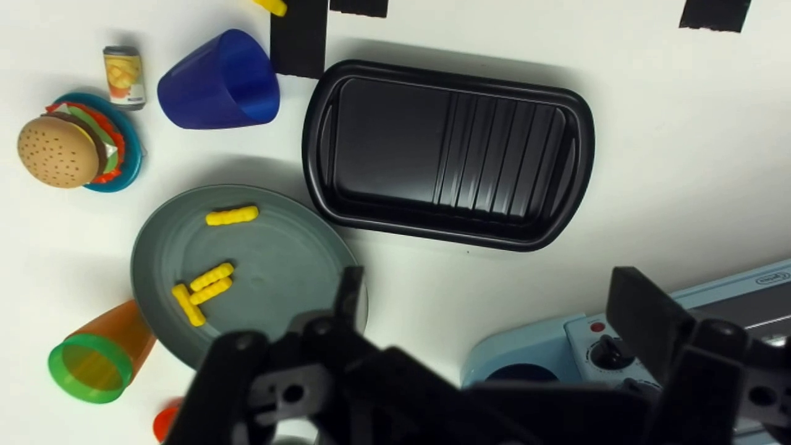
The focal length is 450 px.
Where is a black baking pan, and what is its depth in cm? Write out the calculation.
Pixel: (448, 155)
Opposite edges: (303, 136), (589, 177)
Apparent size = sqrt((589 - 303)^2 + (177 - 136)^2) = 289 px
Actual size ≈ 25.8 cm
Depth = focal length * actual size / apparent size = 450 * 25.8 / 289 = 40.2 cm
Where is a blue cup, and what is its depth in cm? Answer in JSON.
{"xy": [218, 91], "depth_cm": 36.7}
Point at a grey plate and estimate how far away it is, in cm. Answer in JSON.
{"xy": [287, 252], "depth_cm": 48.1}
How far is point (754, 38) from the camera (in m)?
0.364
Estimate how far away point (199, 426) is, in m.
0.083
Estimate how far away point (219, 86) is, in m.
0.363
